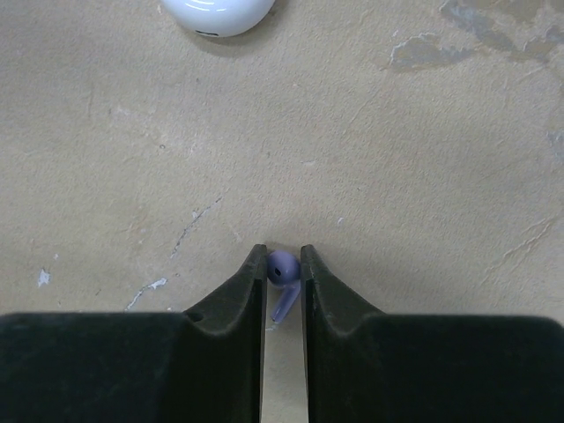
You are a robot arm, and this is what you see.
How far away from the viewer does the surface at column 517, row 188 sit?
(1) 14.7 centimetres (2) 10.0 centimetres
(1) 14.7 centimetres
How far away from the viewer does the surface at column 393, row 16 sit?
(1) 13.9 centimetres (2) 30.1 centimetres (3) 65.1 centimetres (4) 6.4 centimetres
(1) 13.9 centimetres
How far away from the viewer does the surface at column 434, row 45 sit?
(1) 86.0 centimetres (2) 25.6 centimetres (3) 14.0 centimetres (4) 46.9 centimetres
(3) 14.0 centimetres
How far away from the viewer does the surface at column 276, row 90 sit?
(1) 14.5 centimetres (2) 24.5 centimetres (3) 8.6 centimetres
(1) 14.5 centimetres
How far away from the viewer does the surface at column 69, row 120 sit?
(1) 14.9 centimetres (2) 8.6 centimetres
(1) 14.9 centimetres
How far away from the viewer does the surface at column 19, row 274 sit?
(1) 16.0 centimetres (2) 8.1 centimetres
(1) 16.0 centimetres
